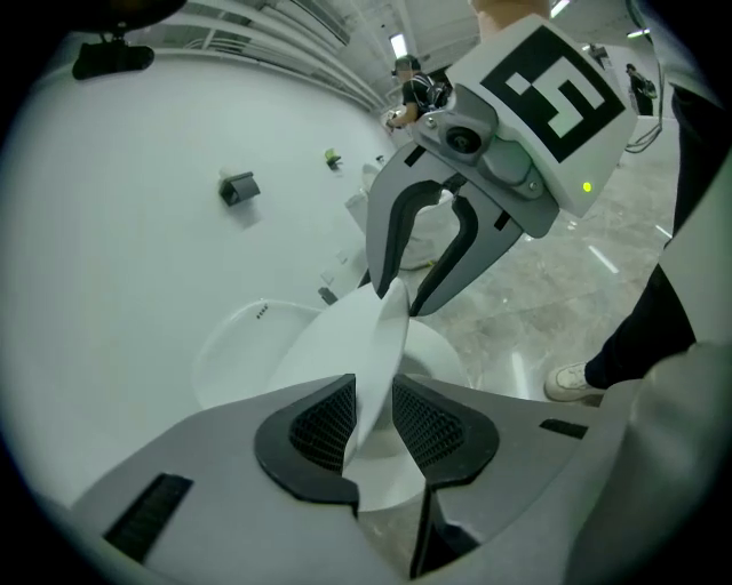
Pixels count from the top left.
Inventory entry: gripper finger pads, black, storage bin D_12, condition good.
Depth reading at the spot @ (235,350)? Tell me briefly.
Depth: 36.0cm.
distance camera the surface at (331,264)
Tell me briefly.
I'd estimate 118.7cm.
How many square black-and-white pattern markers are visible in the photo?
One marker
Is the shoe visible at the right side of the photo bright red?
No, the shoe is a pale, whitish colour.
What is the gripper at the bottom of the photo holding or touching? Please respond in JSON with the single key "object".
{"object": "thin white curved item"}
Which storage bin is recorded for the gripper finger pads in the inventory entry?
Bin D_12
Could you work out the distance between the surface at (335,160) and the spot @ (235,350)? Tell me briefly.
Somewhere around 180.9cm.
